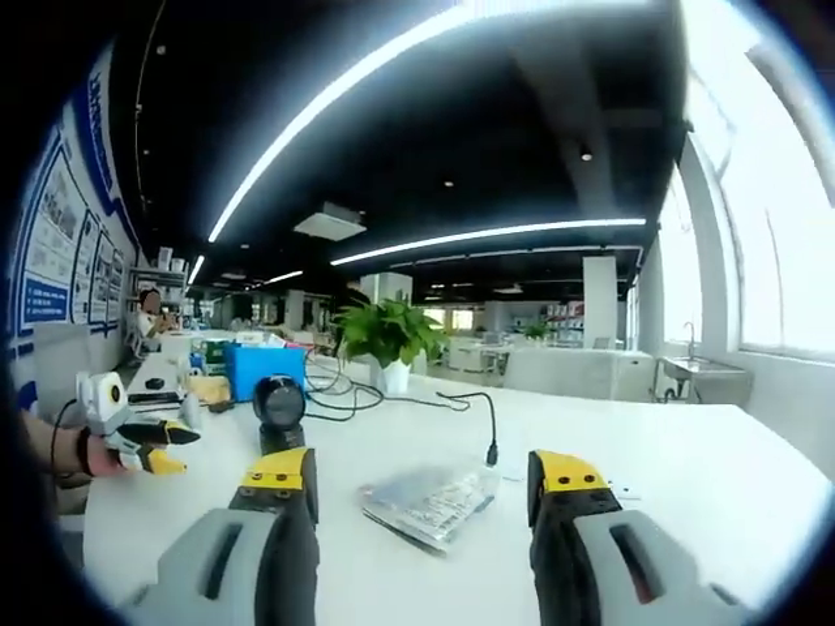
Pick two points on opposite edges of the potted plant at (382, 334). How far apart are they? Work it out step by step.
Real size ≈ 26.6 cm
Endpoints: (350, 306), (413, 360)
Size in the image = √((413 − 350)² + (360 − 306)²) = 83 px
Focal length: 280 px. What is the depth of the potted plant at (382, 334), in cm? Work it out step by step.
Distance from the camera = focal length × real size ÷ size in the image = 280 × 26.6 ÷ 83 = 89.7 cm
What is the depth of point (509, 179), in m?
2.792
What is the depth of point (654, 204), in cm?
253.4
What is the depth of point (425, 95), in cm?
168.5
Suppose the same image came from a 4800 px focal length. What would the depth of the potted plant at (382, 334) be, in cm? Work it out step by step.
Distance from the camera = focal length × real size ÷ size in the image = 4800 × 26.6 ÷ 83 = 1538.3 cm
